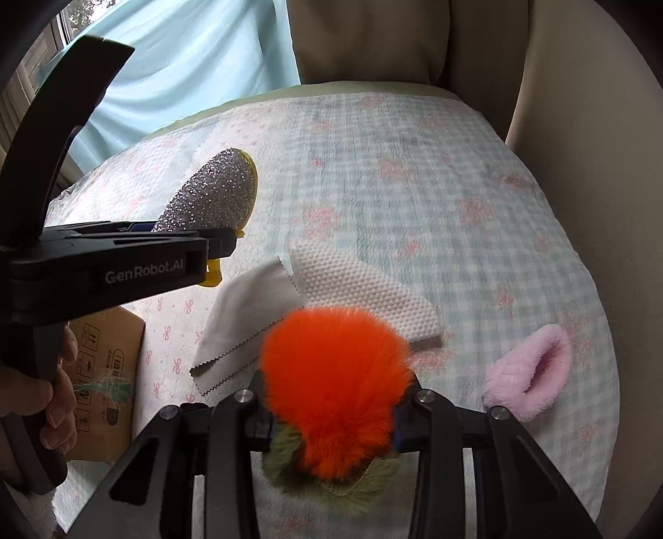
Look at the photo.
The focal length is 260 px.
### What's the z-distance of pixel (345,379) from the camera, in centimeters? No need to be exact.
8 cm.

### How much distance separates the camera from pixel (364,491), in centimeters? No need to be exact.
7 cm.

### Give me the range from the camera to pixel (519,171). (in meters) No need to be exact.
0.25 m.

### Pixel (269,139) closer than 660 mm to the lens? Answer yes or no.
Yes.

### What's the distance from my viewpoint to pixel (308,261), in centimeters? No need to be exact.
19 cm.

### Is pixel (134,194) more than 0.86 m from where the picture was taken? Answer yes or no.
No.

